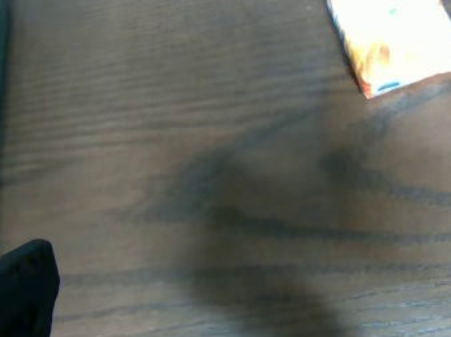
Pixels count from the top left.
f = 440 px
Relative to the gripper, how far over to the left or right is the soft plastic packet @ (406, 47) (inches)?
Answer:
3.0 in right.
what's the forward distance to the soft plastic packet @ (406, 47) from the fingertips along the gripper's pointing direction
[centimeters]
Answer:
14.6 cm.
